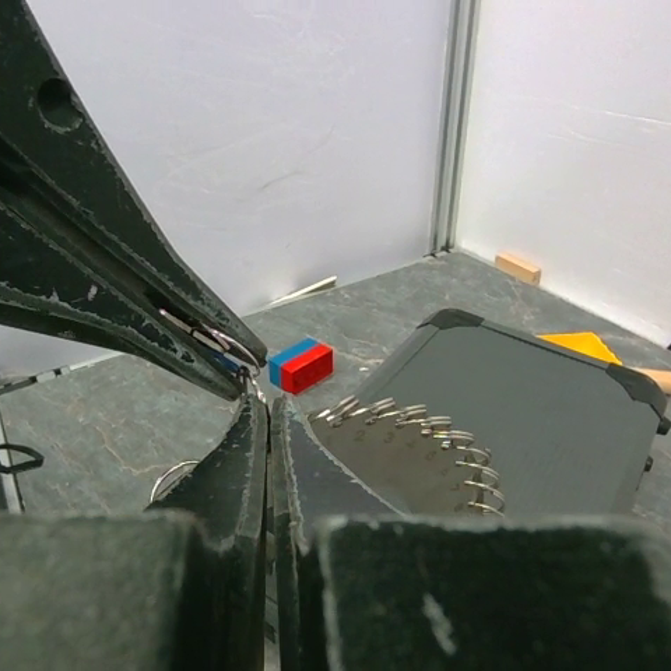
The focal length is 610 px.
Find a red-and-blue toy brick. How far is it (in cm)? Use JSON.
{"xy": [299, 364], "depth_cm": 65.8}
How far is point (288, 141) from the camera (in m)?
0.816
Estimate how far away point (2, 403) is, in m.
0.675
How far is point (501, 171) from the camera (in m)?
0.883
